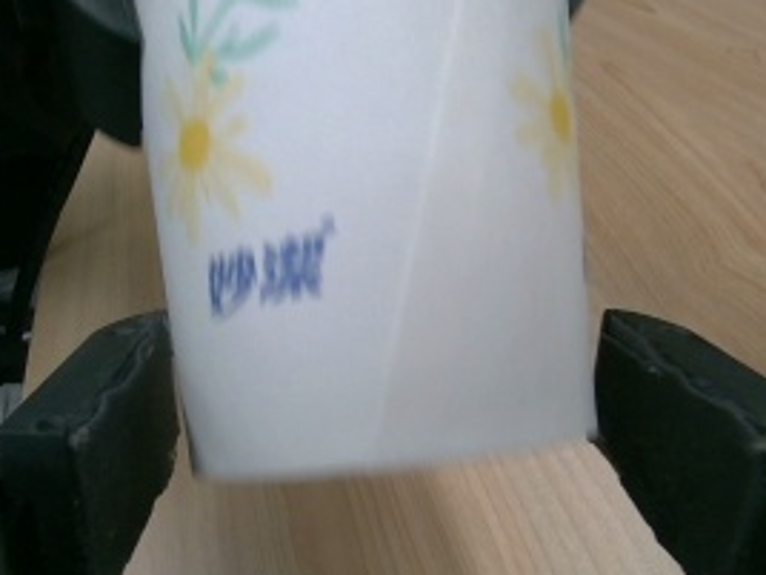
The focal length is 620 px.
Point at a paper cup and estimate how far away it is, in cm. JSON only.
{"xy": [361, 110], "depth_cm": 7.0}
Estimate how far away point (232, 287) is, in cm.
7.5
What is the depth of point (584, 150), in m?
0.311
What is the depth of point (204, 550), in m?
0.218
